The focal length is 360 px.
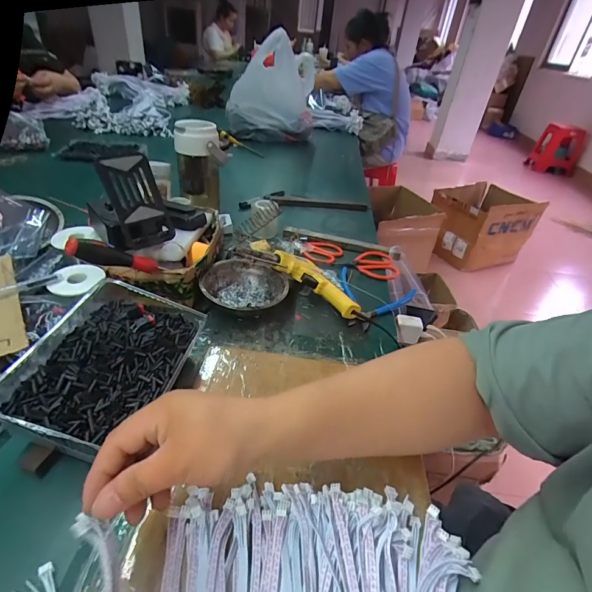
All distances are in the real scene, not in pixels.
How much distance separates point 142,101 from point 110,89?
298 mm

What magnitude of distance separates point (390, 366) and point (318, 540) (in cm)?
15.4

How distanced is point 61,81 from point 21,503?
1422mm

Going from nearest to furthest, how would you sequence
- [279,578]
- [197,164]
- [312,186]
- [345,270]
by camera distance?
1. [279,578]
2. [345,270]
3. [197,164]
4. [312,186]

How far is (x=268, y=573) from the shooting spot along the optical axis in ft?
0.90

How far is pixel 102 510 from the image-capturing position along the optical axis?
0.770 feet

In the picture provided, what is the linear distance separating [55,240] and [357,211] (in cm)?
61.2

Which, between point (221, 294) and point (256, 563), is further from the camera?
point (221, 294)

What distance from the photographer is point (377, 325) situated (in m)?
0.53

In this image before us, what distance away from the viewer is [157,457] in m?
0.25

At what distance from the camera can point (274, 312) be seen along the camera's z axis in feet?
1.77

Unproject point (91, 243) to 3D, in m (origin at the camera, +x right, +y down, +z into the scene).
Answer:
(-0.233, -0.059, 0.409)

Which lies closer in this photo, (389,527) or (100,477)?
(100,477)

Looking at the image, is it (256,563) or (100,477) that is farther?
(256,563)

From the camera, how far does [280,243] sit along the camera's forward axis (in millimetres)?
686

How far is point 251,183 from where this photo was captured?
1.10 meters

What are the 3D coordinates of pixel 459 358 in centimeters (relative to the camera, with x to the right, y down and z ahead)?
(15.0, 5.7, 33.0)

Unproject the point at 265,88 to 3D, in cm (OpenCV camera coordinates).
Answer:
(-9.6, -65.7, 113.9)

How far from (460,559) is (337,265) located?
0.45m

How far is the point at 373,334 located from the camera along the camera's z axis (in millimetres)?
520

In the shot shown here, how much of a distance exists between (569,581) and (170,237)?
522 mm

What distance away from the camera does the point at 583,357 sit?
252 millimetres

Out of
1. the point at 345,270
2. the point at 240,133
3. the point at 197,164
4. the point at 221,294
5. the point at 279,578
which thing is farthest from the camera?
the point at 240,133
